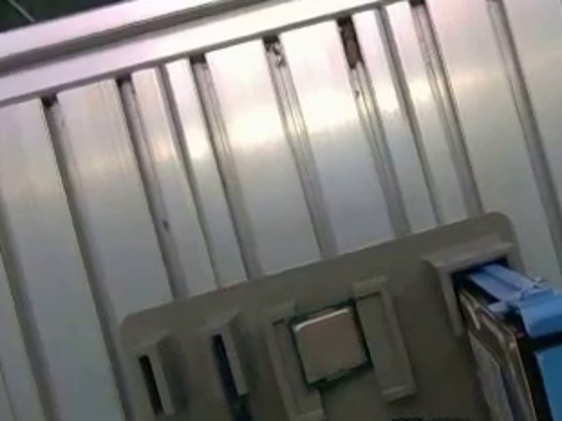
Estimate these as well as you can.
the processor chip at pixel [333, 346] distance to camera (centimetres): 36.1
closer to viewer the surface at [116, 168] vs the surface at [461, 270]: surface at [461, 270]
lens-to-surface at [445, 239] distance (centimetres): 36.4
the surface at [461, 270] distance from the processor chip at pixel [333, 346] (centimetres): 7.6
